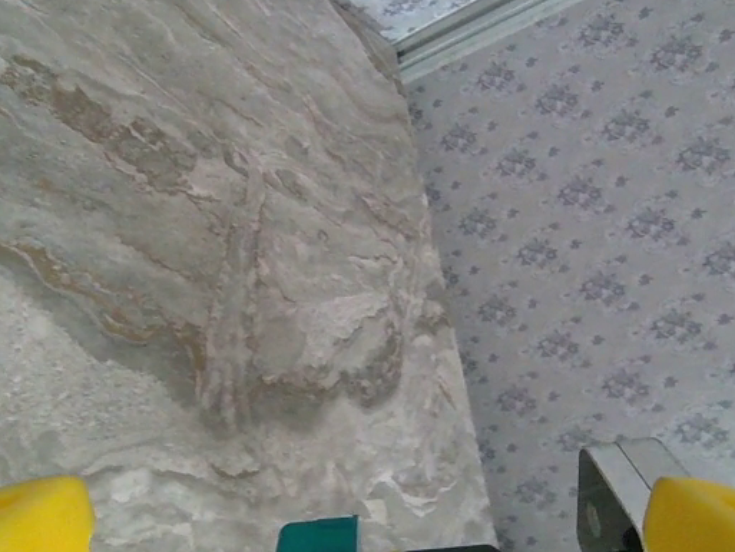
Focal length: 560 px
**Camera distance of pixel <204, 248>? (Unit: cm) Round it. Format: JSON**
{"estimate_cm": 37}

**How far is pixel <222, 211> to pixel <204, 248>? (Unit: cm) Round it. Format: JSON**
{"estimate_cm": 4}

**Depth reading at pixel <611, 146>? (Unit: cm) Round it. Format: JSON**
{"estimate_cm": 65}

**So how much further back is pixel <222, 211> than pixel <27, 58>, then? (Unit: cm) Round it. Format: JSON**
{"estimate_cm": 10}

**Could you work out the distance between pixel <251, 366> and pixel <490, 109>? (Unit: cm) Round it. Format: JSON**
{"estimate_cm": 50}

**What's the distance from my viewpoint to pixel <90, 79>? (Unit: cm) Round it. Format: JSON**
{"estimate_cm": 33}

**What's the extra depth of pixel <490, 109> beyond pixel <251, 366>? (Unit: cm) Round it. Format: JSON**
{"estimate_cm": 35}

